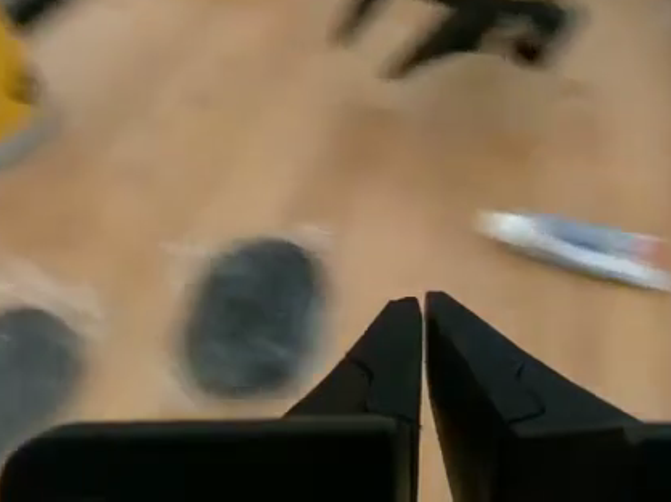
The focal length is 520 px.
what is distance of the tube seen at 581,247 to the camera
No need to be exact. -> Maybe 30 centimetres.
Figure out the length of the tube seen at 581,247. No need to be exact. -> close to 11 centimetres
